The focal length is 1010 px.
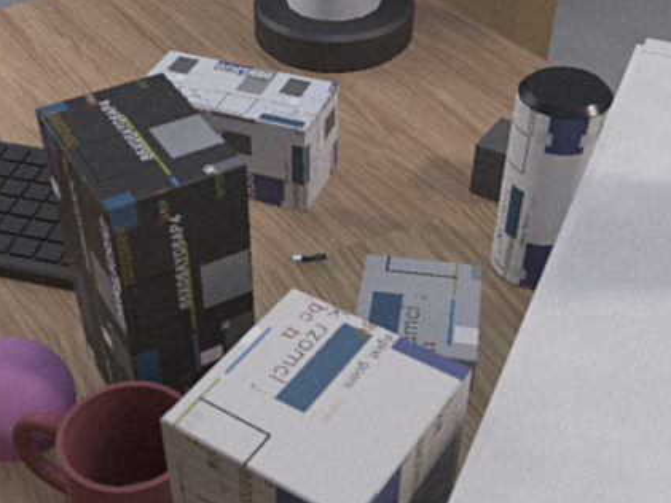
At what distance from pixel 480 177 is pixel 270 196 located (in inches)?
5.80

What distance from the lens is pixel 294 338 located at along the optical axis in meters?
0.335

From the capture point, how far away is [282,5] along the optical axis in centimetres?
87.1

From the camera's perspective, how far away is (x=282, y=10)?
2.836 feet

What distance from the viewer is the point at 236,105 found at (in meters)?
0.684

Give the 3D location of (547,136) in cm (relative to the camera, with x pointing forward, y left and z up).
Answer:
(57.1, -11.7, 6.4)

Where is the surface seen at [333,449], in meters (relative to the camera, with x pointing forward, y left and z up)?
(0.299, 0.000, -0.059)

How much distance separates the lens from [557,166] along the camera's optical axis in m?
0.581

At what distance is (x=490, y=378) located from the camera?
58.8 centimetres

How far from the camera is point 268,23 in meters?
0.851

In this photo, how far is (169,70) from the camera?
0.719 meters

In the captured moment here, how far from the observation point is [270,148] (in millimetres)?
683

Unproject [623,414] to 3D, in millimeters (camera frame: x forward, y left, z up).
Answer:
(334, -95, -54)
